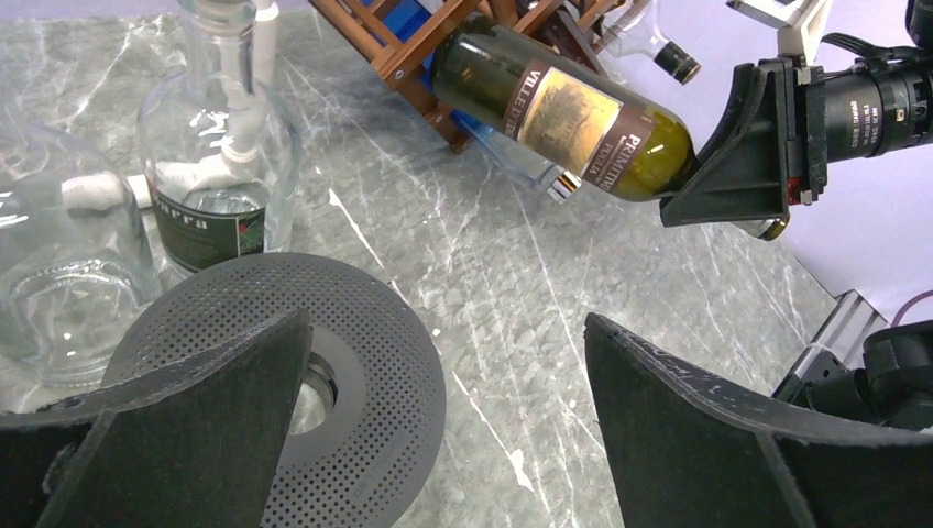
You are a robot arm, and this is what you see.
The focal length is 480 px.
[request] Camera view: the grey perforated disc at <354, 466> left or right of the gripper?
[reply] The grey perforated disc at <354, 466> is positioned to the gripper's left.
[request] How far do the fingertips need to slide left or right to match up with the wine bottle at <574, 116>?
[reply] The lateral offset of the wine bottle at <574, 116> from the gripper fingertips is 8.2 centimetres right.
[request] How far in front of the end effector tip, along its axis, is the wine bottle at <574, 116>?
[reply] The approach depth from the fingertips to the wine bottle at <574, 116> is about 21.8 centimetres.
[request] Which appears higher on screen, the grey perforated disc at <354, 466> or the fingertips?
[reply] The fingertips are higher in the camera image.
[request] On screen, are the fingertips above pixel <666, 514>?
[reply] Yes.
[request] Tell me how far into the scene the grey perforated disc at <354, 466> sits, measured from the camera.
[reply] The grey perforated disc at <354, 466> sits 28.1 centimetres from the camera.
